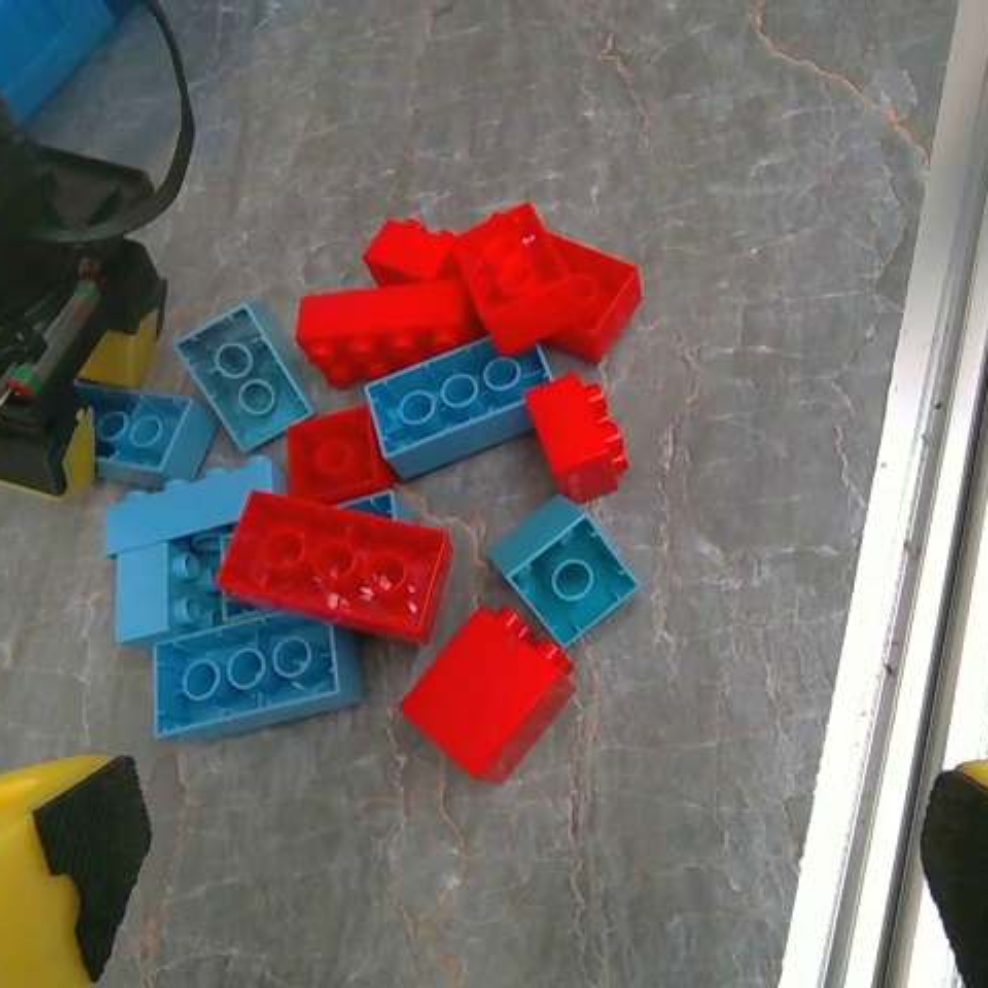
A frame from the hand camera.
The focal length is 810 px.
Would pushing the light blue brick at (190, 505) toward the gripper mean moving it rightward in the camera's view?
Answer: yes
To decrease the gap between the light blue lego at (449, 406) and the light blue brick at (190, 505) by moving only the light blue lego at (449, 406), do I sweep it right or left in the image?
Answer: left
